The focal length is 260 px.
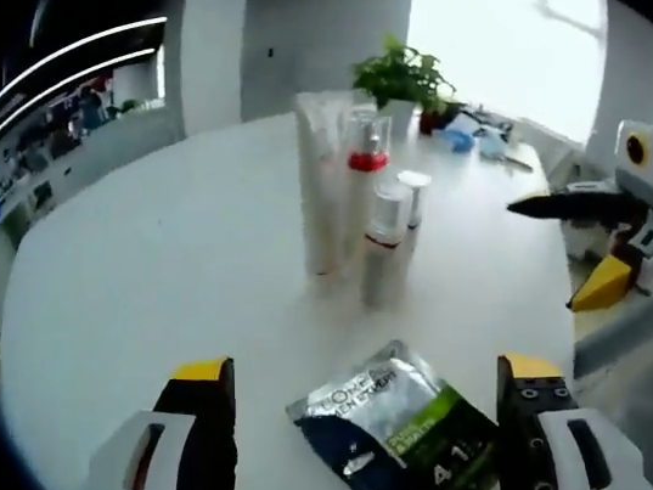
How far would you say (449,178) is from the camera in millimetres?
531

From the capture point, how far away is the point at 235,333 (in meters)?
0.222

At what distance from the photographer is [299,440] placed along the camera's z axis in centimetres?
14.7

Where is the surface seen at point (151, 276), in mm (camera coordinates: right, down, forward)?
(-227, 38, 275)

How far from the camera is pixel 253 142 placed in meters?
0.717

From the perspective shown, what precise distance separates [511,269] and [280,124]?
923 mm

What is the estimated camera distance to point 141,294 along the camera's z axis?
0.250 meters

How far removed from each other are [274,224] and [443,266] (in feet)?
0.772

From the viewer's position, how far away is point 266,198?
1.392 ft

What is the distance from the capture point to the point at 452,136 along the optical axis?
2.370 ft

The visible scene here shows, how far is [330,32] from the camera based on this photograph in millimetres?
1930

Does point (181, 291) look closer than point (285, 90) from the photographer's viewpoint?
Yes

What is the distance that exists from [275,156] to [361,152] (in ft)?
1.449

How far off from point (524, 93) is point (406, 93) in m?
1.596

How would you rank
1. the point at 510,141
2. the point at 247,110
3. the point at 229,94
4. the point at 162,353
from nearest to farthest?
the point at 162,353 → the point at 510,141 → the point at 229,94 → the point at 247,110

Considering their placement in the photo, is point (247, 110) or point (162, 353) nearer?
point (162, 353)

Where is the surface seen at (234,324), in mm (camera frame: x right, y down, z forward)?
(-91, 75, 230)

